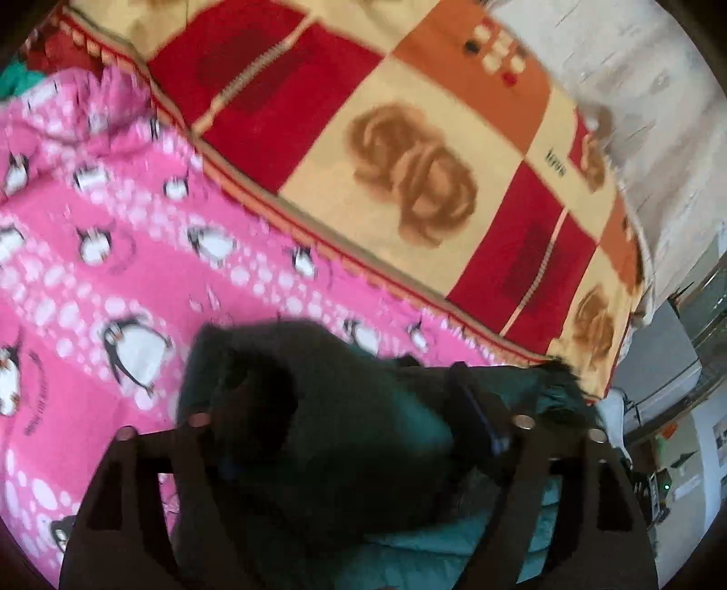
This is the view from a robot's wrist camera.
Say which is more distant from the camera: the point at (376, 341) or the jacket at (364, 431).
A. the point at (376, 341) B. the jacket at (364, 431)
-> A.
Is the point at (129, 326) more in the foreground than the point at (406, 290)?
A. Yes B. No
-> A.
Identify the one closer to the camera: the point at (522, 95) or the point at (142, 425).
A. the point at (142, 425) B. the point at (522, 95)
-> A.
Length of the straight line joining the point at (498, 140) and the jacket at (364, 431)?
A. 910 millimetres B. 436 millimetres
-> B.
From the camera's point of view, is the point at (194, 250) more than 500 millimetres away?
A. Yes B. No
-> B.
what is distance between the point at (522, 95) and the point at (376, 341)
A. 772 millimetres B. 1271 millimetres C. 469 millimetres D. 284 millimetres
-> C.
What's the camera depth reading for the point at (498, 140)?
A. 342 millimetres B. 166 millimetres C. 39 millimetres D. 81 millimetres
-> A.
